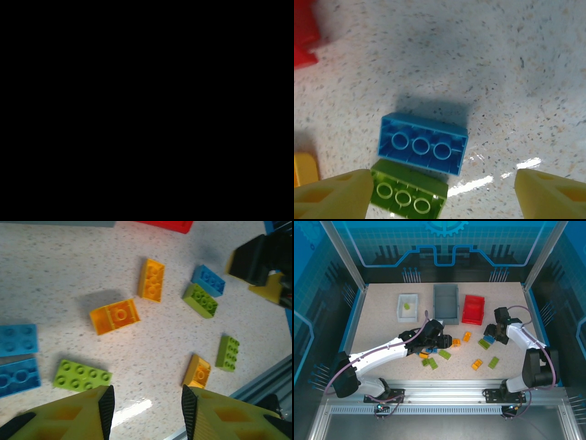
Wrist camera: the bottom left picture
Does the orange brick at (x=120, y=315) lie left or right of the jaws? left
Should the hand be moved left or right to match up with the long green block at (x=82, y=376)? left
